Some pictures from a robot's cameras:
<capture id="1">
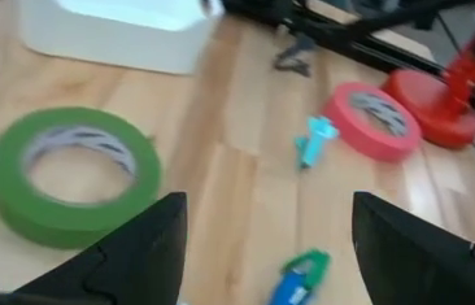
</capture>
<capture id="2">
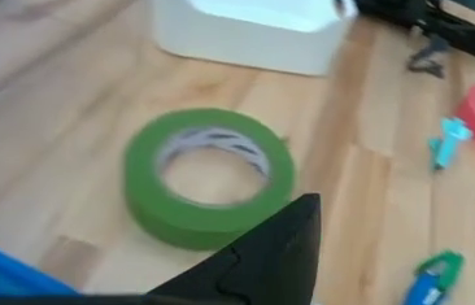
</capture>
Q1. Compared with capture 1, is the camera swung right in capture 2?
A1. no

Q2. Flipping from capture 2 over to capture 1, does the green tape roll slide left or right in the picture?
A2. left

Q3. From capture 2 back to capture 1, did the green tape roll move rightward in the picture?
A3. no

